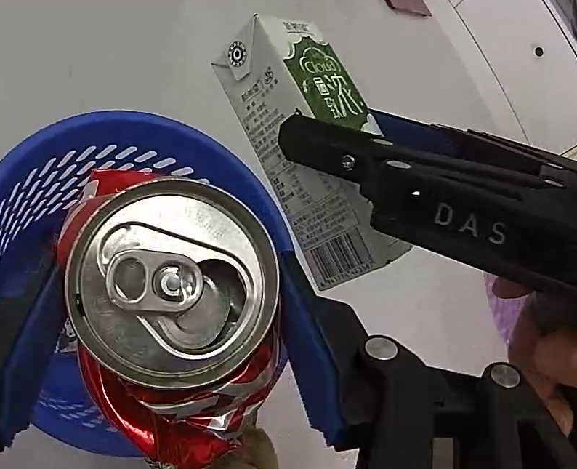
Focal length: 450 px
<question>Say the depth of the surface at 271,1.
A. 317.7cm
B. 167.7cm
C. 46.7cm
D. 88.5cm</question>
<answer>D</answer>
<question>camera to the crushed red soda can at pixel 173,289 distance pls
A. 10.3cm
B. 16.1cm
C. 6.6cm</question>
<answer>A</answer>
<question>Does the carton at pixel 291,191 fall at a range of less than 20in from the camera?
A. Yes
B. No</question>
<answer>A</answer>
